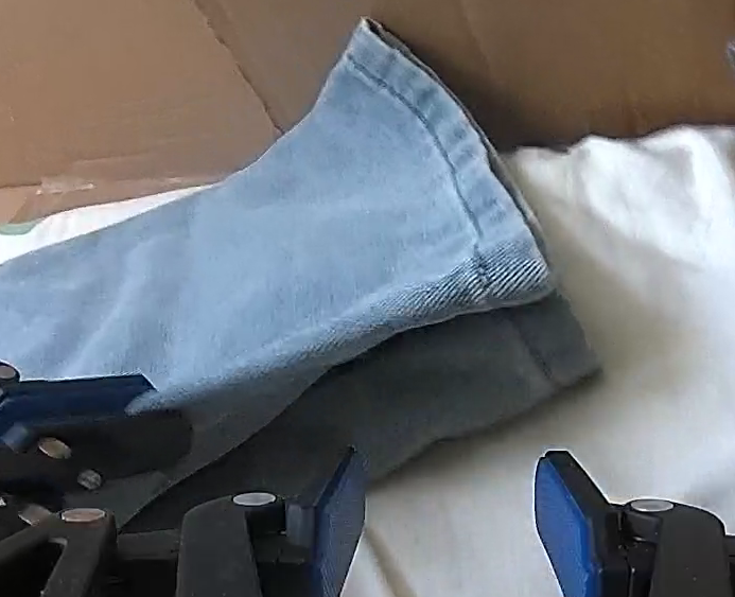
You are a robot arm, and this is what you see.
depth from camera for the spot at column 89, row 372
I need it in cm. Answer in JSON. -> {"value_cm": 31.9}
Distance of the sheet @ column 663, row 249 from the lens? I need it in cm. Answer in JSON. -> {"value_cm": 25.3}
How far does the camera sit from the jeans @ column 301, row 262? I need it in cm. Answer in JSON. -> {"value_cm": 30.5}
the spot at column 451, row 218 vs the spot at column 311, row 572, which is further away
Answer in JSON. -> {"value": "spot at column 451, row 218"}
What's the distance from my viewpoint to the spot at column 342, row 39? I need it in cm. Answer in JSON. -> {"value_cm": 33.0}
